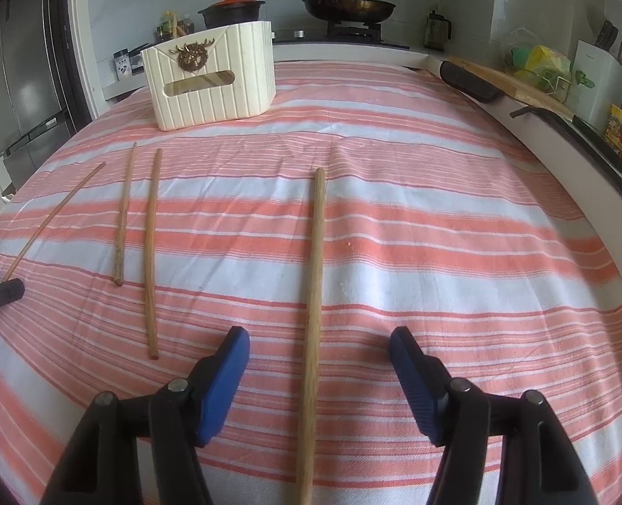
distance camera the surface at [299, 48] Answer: In camera coordinates, the surface at [299, 48] has a depth of 56.8 centimeters.
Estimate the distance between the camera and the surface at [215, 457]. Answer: The surface at [215, 457] sits 8.2 centimeters from the camera.
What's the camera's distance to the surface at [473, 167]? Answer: The camera sees the surface at [473, 167] at a depth of 22.3 centimeters.
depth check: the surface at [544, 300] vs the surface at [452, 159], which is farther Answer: Comparing how far the surface at [544, 300] and the surface at [452, 159] are from the camera, the farther is the surface at [452, 159].
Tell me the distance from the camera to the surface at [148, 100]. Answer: The estimated depth of the surface at [148, 100] from the camera is 46.2 centimeters.
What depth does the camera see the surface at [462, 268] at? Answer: The surface at [462, 268] has a depth from the camera of 14.4 centimeters.
